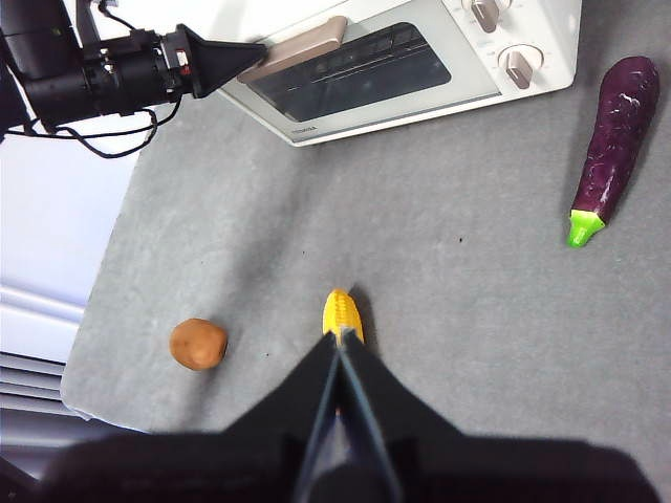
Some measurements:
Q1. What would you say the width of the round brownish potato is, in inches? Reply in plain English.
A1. My estimate is 2.9 inches.

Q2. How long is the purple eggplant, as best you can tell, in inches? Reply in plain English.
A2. I'd say 5.9 inches.

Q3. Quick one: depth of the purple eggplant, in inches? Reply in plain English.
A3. I'd say 15.1 inches.

